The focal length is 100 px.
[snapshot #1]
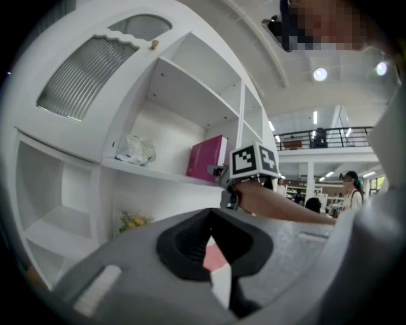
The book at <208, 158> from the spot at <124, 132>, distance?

30.7 cm

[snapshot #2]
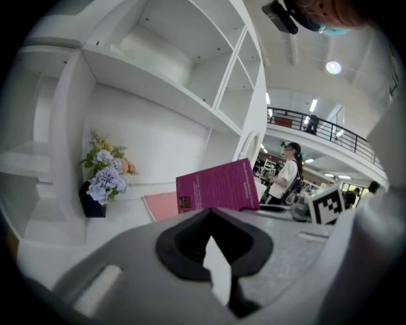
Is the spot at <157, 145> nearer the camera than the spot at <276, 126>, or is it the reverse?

the spot at <157, 145>

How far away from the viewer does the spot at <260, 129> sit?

165.7 cm

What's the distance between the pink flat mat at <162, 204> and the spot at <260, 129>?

195.1 cm

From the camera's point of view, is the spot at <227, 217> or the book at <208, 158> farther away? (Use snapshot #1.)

the book at <208, 158>

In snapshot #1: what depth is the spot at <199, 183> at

27.7 cm

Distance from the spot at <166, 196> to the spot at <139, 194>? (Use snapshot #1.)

12.8 cm

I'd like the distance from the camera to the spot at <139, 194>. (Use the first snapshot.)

36.4 cm

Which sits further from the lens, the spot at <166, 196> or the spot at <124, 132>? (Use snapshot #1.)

the spot at <166, 196>

